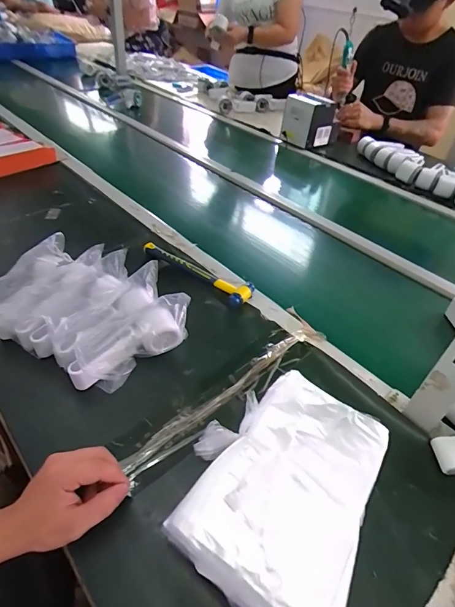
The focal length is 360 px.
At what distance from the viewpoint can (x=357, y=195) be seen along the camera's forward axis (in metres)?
1.65

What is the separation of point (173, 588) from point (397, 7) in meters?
1.56

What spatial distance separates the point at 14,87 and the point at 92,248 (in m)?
1.88

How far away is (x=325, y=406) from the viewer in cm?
44.4

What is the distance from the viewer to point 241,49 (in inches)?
63.35

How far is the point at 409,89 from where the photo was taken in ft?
4.51

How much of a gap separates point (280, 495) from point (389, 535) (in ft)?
0.44

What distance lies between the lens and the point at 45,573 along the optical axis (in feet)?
1.52

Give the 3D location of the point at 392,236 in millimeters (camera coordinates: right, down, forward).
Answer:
(859, -347, 1902)

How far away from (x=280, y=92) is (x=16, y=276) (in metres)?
1.58

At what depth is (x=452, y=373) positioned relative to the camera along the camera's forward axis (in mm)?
419

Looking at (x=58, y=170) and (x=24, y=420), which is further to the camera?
(x=58, y=170)

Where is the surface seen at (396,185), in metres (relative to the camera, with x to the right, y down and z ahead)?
(0.524, -0.366, 1.131)

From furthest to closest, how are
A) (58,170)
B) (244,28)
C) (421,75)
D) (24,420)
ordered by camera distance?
(244,28) > (421,75) > (58,170) > (24,420)

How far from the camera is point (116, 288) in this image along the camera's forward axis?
0.56 metres

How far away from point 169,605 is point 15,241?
819mm

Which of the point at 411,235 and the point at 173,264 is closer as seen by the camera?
the point at 173,264

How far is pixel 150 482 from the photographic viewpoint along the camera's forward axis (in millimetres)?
418

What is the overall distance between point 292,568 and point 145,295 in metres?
0.39

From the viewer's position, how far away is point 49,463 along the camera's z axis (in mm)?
369

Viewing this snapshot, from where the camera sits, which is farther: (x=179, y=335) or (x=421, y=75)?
(x=421, y=75)

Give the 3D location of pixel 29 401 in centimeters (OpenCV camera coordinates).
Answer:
(-29.5, 14.6, 54.4)

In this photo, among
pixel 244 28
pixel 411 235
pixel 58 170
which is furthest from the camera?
pixel 411 235
